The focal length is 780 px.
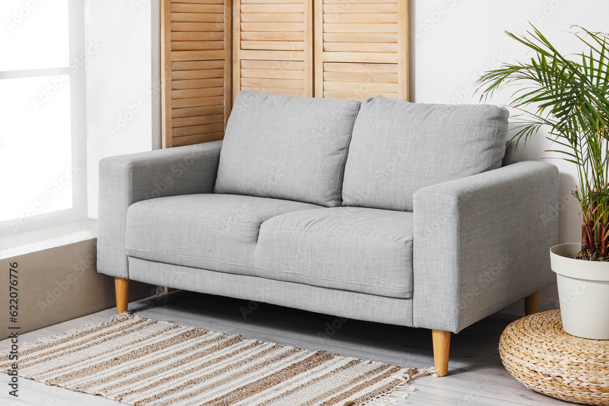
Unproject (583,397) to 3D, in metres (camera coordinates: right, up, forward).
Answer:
(0.86, -0.60, 2.40)

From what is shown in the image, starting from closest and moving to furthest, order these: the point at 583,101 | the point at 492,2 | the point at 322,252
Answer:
the point at 583,101, the point at 322,252, the point at 492,2

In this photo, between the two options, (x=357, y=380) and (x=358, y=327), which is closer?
(x=357, y=380)

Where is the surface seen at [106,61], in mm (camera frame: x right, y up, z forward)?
(-960, 684, 3752)

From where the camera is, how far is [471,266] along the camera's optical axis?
2629 millimetres

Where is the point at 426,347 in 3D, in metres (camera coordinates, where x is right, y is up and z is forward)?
(0.47, -0.56, 3.00)

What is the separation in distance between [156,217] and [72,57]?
1075 mm

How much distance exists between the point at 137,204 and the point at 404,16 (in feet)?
4.81

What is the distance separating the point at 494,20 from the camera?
132 inches

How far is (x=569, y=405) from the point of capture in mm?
2449

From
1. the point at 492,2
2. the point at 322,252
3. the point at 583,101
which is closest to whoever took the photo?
the point at 583,101

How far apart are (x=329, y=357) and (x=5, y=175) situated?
5.53ft

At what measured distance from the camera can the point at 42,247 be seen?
3246mm

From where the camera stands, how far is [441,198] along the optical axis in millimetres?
2553

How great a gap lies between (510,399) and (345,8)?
6.62ft

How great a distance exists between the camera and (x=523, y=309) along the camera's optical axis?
11.3 feet

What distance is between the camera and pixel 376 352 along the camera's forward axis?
293 centimetres

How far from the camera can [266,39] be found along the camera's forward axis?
3.93 metres

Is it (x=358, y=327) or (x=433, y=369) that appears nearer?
(x=433, y=369)

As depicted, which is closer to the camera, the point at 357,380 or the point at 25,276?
the point at 357,380

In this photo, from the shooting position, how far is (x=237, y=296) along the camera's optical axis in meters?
3.06

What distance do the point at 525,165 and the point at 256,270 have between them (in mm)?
1157

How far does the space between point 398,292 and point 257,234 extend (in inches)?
24.2
